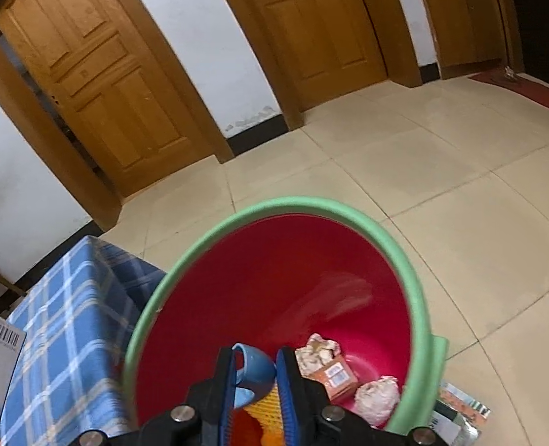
Please tell me the depth of the point at [265, 289] as seen from the camera.
[A] 798 millimetres
[B] 326 millimetres
[C] 510 millimetres
[D] 208 millimetres
Answer:
B
Please tell me the depth of the point at [35, 229] as seen from the camera.
[A] 2653 millimetres
[B] 1620 millimetres
Answer:
B
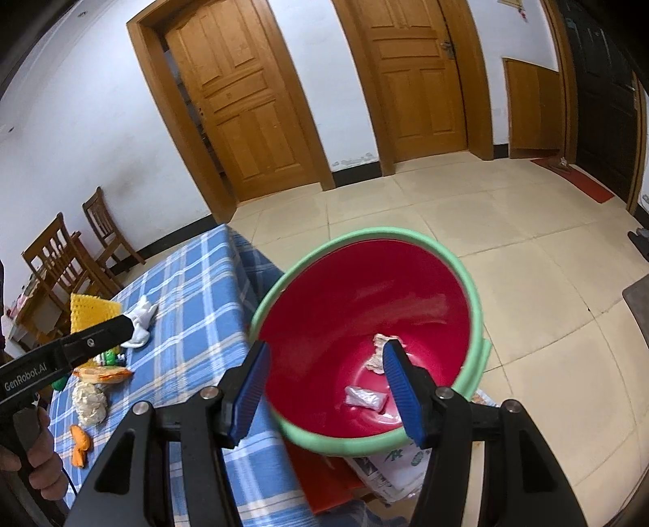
Please tell me the depth of the point at [479, 368] as seen from the camera.
[A] 94 millimetres
[B] 168 millimetres
Answer:
B
Please tell me the depth of the point at [528, 303] as seen from the camera.
[A] 1273 millimetres
[B] 674 millimetres
[C] 4545 millimetres
[D] 2405 millimetres
Answer:
B
